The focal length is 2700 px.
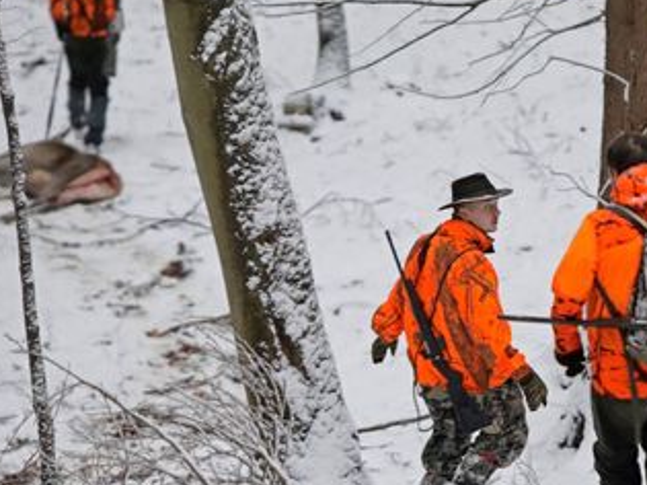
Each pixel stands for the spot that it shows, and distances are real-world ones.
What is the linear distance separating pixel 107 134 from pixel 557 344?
1783cm

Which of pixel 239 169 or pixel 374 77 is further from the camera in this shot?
pixel 374 77

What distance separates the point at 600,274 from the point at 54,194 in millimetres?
15690

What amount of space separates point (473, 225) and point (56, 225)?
12.9m

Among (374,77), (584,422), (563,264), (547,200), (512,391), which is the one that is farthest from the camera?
(374,77)

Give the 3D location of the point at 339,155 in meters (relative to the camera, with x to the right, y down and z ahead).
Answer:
(0.17, -0.91, 28.28)

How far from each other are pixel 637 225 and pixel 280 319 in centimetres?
368

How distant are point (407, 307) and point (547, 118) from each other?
1520cm

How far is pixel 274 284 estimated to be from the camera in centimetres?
1410

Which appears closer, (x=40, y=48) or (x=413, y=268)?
(x=413, y=268)

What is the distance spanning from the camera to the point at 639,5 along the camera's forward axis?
13.6 metres

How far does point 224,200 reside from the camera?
13923mm

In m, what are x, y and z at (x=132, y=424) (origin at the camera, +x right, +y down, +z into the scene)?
(-0.73, 0.70, 10.40)

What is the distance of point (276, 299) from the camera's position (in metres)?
14.1

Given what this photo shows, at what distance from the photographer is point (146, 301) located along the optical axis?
2292 centimetres

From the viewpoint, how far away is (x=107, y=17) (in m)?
26.4

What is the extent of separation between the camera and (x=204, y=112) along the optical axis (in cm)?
1372

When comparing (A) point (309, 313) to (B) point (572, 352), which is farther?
(A) point (309, 313)

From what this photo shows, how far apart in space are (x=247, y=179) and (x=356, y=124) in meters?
15.7

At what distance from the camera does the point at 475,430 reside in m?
13.5

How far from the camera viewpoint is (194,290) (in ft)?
76.5

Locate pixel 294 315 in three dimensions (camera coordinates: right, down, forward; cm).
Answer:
(-15, 38, 1423)

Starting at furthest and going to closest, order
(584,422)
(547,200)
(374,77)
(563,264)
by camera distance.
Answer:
1. (374,77)
2. (547,200)
3. (584,422)
4. (563,264)
